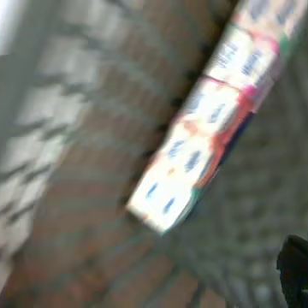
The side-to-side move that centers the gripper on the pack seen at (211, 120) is 6.9 centimeters right.
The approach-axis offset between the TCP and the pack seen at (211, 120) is 19.6 centimeters.
